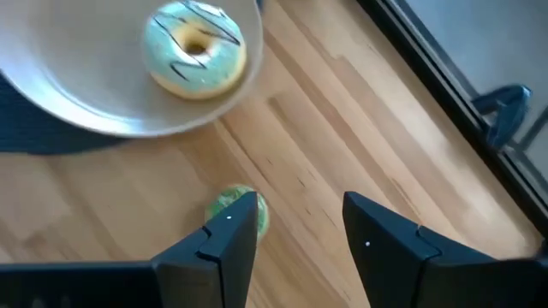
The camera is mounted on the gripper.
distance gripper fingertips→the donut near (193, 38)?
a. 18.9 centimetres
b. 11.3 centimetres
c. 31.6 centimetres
a
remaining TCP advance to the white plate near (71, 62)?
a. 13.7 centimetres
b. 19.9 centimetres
a
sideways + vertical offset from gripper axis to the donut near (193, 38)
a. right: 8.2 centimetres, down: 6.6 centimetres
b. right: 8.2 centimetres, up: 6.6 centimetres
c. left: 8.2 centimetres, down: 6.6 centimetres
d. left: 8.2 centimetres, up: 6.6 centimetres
d
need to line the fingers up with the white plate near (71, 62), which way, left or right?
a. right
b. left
b
